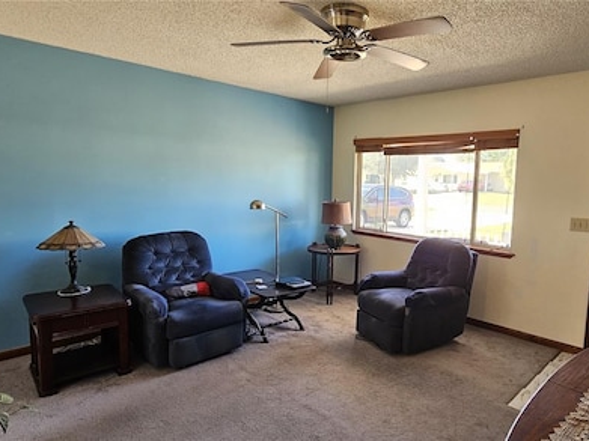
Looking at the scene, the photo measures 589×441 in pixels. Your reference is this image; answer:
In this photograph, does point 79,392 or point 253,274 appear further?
point 253,274

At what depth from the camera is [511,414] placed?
2264 mm

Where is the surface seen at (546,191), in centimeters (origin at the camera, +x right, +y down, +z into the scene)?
(220, -25, 320)

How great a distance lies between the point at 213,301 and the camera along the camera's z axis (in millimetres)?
3368

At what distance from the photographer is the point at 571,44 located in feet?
7.82

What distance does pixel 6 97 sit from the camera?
329cm

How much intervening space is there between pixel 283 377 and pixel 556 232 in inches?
99.5

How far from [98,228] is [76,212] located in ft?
0.66

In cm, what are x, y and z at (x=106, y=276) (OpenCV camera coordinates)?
(-156, 48, 380)

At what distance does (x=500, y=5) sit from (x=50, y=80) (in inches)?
127

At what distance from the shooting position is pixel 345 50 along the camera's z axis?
227cm

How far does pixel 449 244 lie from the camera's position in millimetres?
3565

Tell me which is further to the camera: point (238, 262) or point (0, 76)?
point (238, 262)

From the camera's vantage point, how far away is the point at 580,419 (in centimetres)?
103

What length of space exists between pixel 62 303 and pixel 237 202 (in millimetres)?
1900

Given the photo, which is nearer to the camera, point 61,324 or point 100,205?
point 61,324

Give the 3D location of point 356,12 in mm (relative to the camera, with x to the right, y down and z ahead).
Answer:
(346, -1126, 2163)

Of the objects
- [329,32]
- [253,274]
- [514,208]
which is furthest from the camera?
[253,274]

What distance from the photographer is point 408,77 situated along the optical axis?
3.50 meters

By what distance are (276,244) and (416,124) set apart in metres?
2.09

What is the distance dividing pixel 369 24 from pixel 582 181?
2156 millimetres

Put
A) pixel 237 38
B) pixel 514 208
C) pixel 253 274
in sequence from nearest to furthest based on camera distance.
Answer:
pixel 237 38
pixel 514 208
pixel 253 274

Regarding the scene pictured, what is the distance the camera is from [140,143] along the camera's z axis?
12.6 feet
